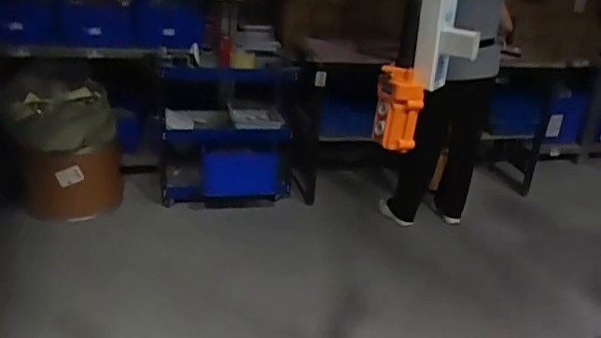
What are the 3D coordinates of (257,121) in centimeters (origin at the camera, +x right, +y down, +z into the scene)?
(-19.8, -21.5, 254.9)

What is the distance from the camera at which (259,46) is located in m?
2.630

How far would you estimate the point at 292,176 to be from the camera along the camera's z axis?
8.586 feet

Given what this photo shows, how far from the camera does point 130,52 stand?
2.397m

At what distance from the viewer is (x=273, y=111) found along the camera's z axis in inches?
97.65

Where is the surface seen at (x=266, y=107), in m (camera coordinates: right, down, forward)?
(-0.154, -0.277, 2.539)

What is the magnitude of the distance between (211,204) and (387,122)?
191.5 cm

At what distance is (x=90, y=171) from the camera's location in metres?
2.334

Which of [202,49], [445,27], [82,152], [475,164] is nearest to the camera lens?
[445,27]

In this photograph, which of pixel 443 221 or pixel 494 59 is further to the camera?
pixel 443 221

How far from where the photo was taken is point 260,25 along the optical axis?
2588mm

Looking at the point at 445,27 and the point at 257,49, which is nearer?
the point at 445,27

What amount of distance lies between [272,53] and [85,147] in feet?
3.022

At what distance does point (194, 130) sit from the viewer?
242.7 centimetres

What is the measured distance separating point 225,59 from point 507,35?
4.276ft

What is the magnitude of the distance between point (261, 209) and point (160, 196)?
474mm

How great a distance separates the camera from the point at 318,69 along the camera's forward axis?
235.3 centimetres

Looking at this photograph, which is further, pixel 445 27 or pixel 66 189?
pixel 66 189

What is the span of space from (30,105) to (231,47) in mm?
960

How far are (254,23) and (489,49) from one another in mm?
1070

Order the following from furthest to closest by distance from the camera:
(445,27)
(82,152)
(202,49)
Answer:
1. (202,49)
2. (82,152)
3. (445,27)

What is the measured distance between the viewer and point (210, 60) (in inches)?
95.65

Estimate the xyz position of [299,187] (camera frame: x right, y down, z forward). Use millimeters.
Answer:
(-7, 86, 2645)
